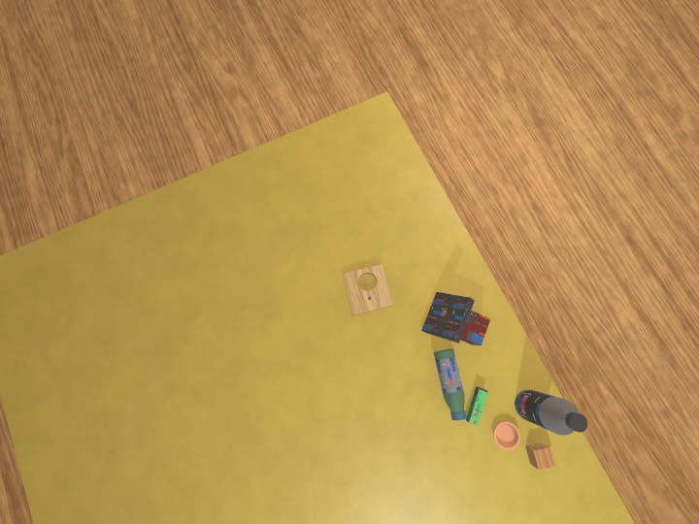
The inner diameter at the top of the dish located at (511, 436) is 46 mm.
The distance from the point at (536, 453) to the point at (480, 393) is 151 mm.
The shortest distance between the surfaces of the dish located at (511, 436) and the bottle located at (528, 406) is 24 mm.
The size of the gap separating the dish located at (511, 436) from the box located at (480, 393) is 38 mm.
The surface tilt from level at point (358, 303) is 0°.
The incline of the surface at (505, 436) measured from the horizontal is 0°.
